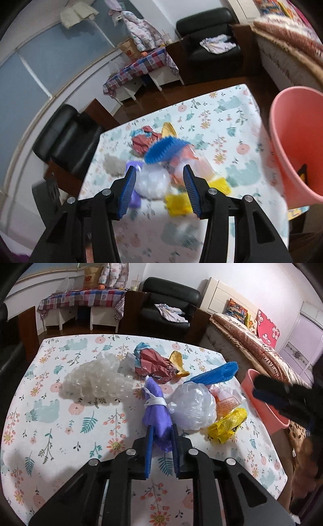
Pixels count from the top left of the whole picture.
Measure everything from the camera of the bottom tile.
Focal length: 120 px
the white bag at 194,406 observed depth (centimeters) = 14.0
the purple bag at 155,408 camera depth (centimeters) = 13.5
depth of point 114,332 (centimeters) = 124.4
